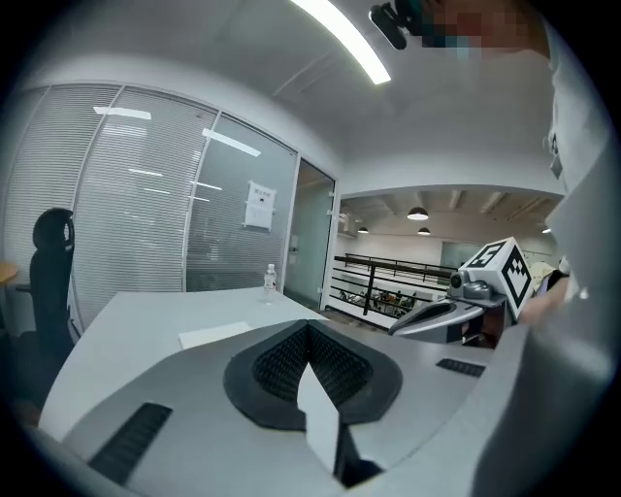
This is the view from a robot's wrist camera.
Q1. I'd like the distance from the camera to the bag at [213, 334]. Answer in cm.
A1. 41 cm

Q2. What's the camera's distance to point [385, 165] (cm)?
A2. 201 cm

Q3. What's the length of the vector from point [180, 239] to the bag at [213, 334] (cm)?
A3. 103 cm

